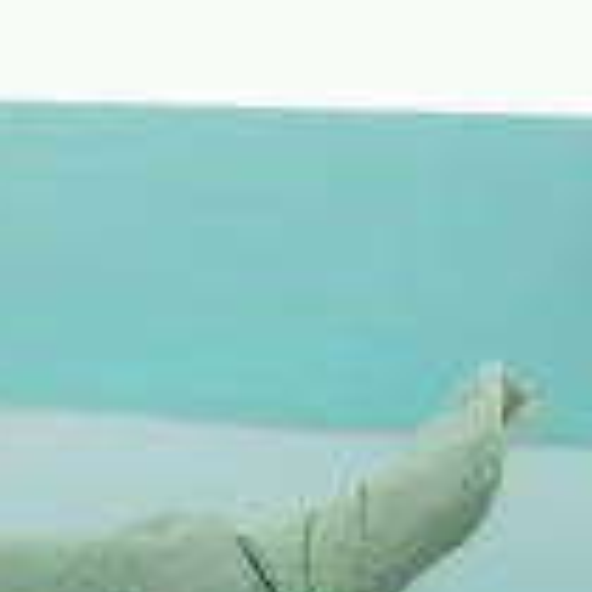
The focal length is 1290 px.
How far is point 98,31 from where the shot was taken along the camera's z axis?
946 millimetres

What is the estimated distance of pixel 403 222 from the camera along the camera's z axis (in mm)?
911

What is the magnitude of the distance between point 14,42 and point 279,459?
0.370 m

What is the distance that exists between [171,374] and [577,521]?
27.4cm

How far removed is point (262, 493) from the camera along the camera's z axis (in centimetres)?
78.4

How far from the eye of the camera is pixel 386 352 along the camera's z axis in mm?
849

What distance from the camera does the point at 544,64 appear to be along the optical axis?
3.169 feet

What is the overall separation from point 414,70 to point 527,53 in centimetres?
8.2

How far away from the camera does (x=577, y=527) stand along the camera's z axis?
761 mm

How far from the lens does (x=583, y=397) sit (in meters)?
0.823

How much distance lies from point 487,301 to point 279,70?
23.5 cm

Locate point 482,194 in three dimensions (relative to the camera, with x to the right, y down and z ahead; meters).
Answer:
(0.130, -0.070, 0.927)

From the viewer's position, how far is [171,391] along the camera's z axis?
0.838 meters

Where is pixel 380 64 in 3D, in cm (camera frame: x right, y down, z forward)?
(6.1, -16.6, 96.0)

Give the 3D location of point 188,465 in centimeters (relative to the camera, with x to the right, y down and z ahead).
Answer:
(-6.7, 10.6, 80.3)

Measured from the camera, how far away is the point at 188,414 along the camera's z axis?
83.0 cm

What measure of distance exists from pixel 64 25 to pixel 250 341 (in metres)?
0.275
